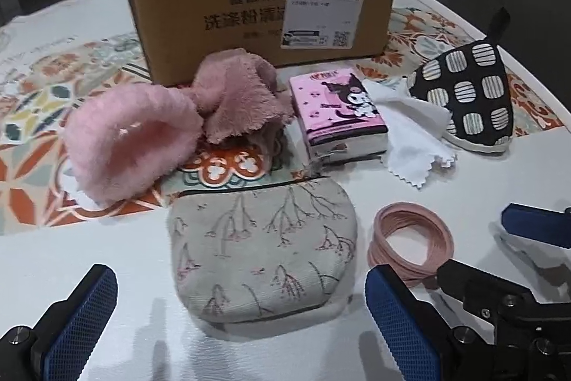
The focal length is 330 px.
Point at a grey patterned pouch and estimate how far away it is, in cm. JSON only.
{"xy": [255, 253], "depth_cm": 15.1}
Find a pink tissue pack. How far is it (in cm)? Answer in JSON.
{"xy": [343, 127], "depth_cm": 19.0}
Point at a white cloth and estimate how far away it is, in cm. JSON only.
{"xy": [417, 124], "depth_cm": 21.2}
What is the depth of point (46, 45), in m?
0.395
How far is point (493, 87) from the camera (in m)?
0.178
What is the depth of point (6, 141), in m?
0.253
